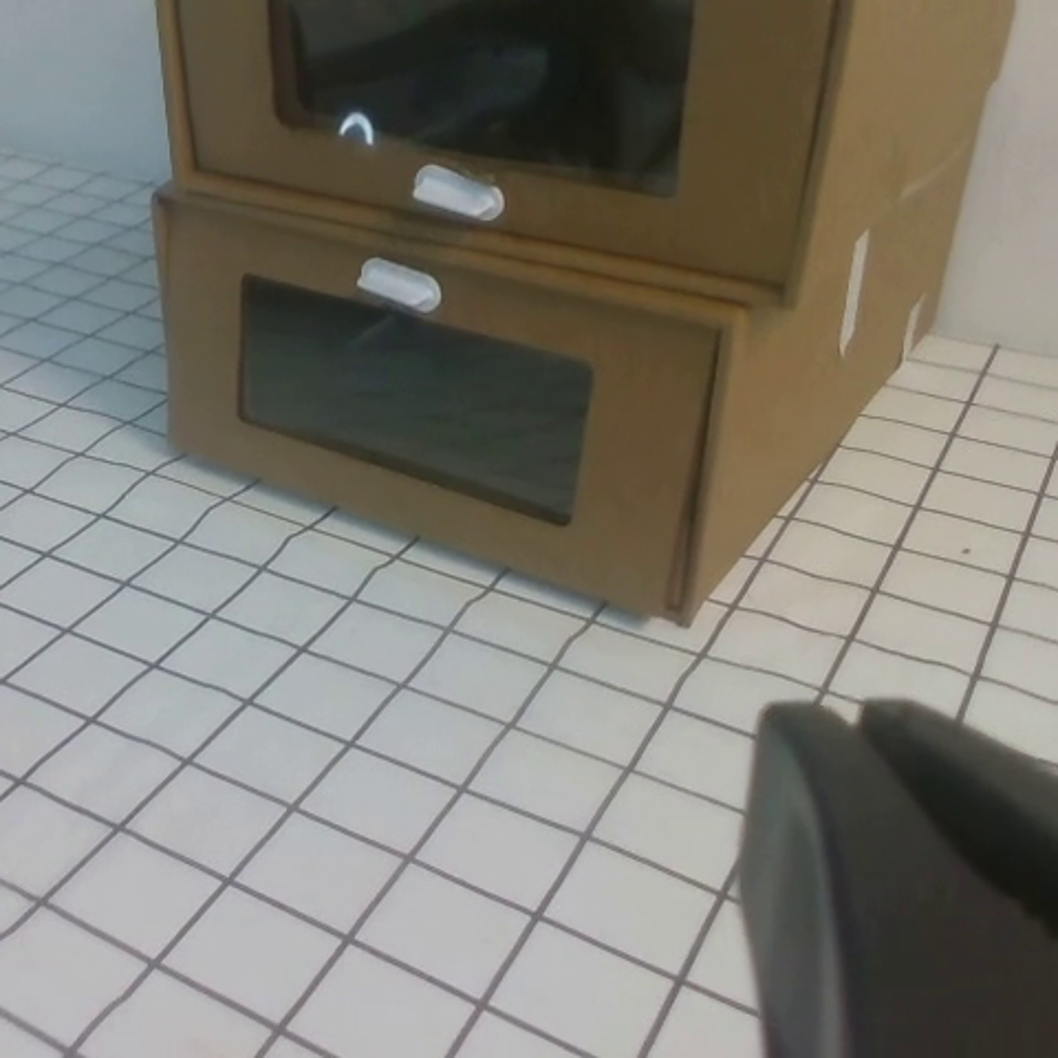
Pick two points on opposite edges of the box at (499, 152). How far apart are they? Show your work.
True span ≈ 37.6 cm
Endpoints: (175, 152), (959, 152)
Span in the image = 959 − 175 = 784 px
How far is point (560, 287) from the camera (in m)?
0.511
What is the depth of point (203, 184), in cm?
60.1
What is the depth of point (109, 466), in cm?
69.0
